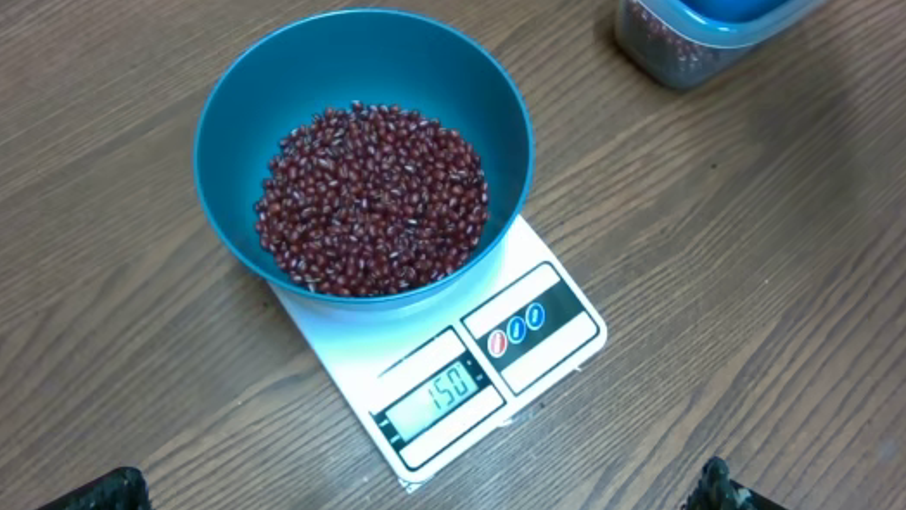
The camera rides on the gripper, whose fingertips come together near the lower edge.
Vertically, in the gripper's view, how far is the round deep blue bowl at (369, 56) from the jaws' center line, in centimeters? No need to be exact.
Up: 6 centimetres

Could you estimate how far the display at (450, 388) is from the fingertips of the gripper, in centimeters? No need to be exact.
23 centimetres

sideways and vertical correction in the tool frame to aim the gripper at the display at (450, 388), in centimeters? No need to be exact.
Right: 1 centimetre, down: 11 centimetres

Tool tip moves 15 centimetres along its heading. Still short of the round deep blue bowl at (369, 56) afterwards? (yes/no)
Yes

